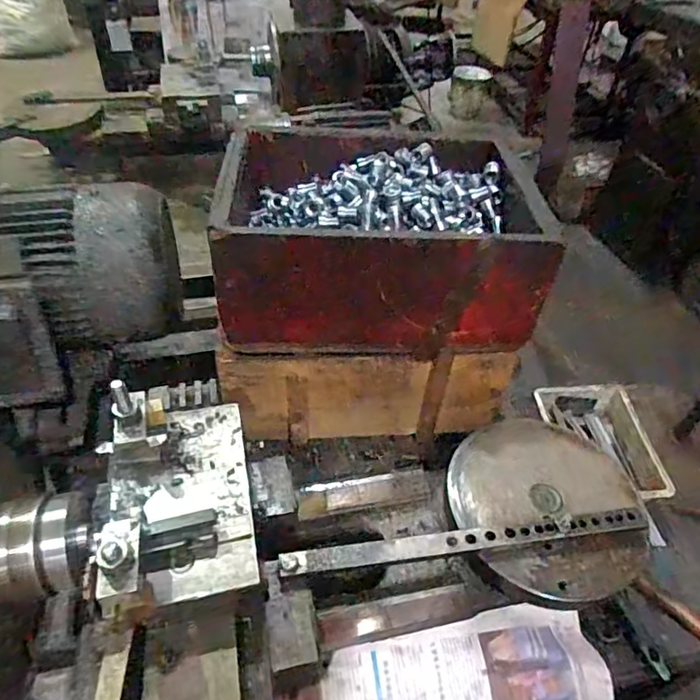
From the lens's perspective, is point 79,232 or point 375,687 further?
point 79,232

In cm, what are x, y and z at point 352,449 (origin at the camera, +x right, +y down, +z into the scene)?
(0.3, 13.3, 74.5)

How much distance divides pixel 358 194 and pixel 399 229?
6.9 centimetres

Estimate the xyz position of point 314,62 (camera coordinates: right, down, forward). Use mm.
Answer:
(-76, -606, 1167)

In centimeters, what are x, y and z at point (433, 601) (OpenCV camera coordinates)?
(7.2, 21.7, 47.9)

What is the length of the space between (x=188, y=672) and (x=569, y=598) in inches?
12.52

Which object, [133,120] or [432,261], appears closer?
[432,261]

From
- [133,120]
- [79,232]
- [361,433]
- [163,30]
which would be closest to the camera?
[79,232]

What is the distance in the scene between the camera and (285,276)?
55.9 centimetres

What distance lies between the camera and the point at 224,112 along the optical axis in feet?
4.195

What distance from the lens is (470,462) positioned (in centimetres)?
56.2

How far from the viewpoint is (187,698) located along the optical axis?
0.398 meters

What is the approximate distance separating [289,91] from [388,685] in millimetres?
1101

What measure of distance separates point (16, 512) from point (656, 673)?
23.98 inches

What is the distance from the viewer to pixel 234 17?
2.492 m

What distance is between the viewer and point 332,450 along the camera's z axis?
73.9 centimetres

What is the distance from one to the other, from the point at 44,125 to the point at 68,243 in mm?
746

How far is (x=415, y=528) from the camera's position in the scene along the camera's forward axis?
55.4 cm

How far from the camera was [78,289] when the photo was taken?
606 millimetres

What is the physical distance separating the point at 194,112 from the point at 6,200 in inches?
22.34

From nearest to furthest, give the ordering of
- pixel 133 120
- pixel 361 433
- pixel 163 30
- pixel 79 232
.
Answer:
1. pixel 79 232
2. pixel 361 433
3. pixel 133 120
4. pixel 163 30

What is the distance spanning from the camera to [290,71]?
3.817 feet
